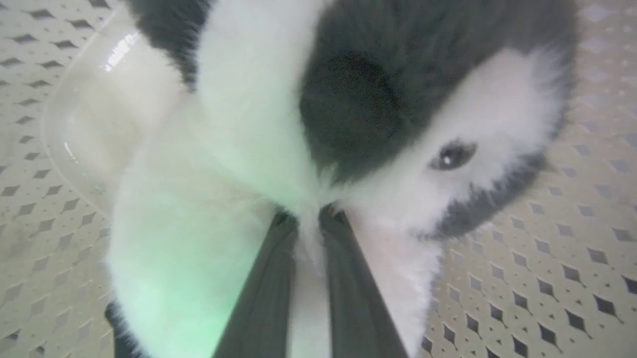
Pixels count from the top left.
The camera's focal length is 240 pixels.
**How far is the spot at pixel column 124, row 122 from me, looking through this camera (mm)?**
152

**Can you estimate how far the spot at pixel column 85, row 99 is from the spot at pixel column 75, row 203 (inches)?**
2.5

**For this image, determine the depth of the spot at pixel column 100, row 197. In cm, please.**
15.3

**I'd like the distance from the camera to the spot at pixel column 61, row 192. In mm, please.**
135

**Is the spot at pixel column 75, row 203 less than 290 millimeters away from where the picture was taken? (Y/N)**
Y

